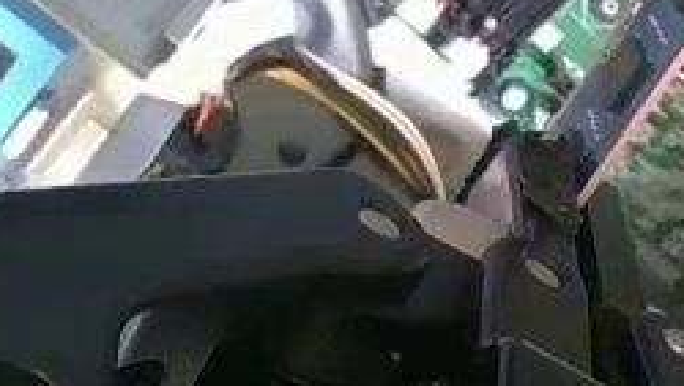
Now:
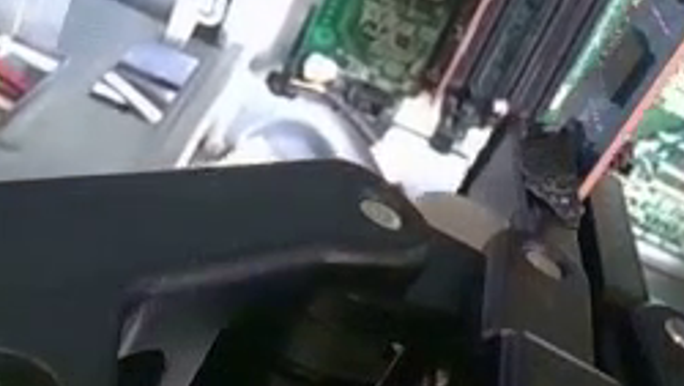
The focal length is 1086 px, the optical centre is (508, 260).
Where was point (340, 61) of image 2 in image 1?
out of view
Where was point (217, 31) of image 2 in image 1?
out of view
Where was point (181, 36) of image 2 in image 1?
out of view
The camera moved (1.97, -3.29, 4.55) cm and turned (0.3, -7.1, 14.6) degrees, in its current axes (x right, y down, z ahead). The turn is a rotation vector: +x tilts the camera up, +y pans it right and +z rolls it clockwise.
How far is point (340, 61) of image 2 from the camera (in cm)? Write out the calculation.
Same point in image 1: out of view, so can't triangulate
Depth by eye ~ 29.7 cm
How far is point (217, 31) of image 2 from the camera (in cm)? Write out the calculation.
Same point in image 1: out of view, so can't triangulate
Depth by eye ~ 29.7 cm
